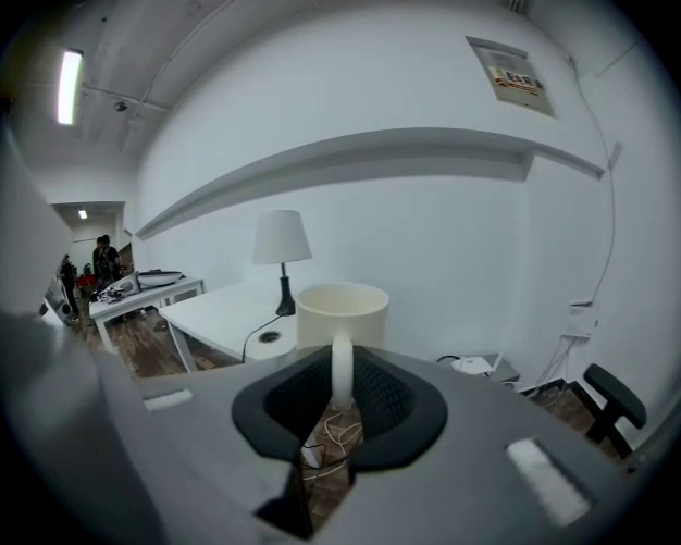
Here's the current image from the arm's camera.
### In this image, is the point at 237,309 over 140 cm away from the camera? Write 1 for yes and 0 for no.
0

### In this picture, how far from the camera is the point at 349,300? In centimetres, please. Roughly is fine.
around 15 cm

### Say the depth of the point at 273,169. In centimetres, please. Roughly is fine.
around 81 cm

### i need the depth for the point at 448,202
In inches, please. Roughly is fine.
around 24 in

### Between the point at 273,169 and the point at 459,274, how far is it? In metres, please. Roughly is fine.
around 1.13 m

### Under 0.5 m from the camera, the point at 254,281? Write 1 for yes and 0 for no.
0

